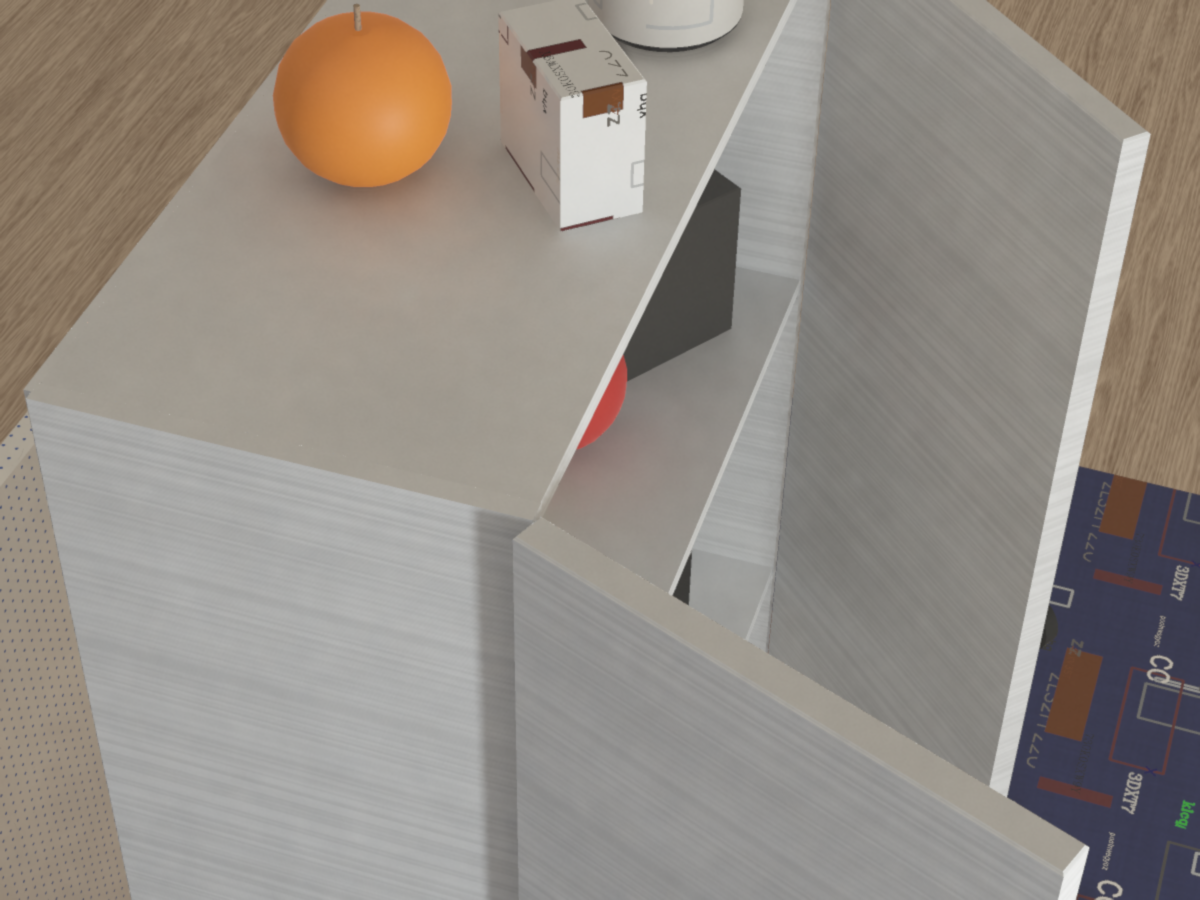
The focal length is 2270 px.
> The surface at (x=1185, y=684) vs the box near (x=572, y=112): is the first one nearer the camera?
Nope.
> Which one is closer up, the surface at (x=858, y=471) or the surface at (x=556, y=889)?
The surface at (x=556, y=889).
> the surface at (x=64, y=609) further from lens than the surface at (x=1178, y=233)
Nope.
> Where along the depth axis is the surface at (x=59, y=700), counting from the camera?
1.59 metres.
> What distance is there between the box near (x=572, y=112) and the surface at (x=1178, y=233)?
2.57 metres.
